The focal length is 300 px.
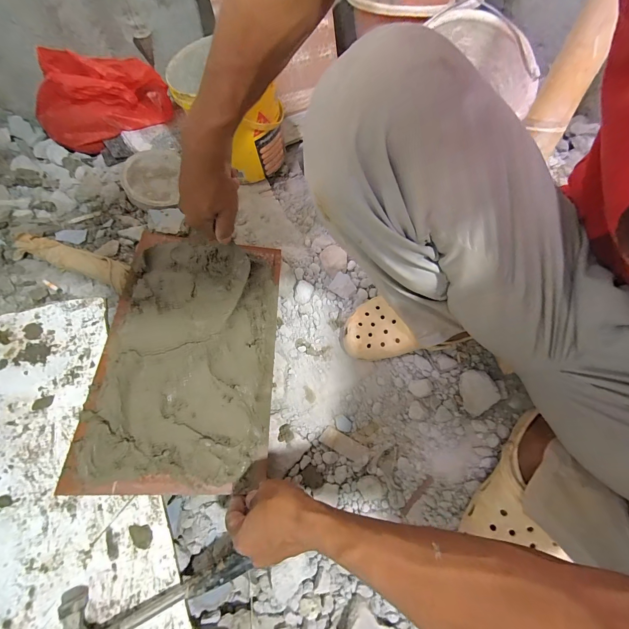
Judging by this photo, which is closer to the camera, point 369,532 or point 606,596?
point 606,596

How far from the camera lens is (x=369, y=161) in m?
0.176

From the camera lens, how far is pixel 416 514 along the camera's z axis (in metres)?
0.463

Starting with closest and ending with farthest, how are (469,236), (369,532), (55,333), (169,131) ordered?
(469,236) < (369,532) < (55,333) < (169,131)

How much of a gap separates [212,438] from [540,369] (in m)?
0.410

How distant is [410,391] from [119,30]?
1000mm

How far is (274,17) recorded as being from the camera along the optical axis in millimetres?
249

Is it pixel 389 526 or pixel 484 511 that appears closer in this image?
pixel 389 526

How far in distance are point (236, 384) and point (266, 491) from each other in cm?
15.4

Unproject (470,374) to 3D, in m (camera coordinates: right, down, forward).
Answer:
(0.265, 0.100, 0.515)

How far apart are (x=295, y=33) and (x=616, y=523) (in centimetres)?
54.3

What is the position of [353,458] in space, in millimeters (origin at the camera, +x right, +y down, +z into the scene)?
(61, 227, 481)

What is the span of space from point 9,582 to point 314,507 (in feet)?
1.170

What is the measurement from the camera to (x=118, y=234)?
56.4 centimetres

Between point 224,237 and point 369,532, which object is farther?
point 224,237

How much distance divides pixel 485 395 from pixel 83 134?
0.982 metres

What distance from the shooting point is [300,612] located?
39.5 centimetres

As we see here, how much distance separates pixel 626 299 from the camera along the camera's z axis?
253 millimetres

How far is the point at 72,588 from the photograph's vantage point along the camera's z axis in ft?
1.119

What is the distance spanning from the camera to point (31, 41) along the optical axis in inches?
23.89

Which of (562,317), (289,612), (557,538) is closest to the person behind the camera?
(562,317)

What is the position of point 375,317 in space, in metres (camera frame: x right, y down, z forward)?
(0.105, 0.004, 0.520)

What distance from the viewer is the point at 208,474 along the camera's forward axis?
392 millimetres
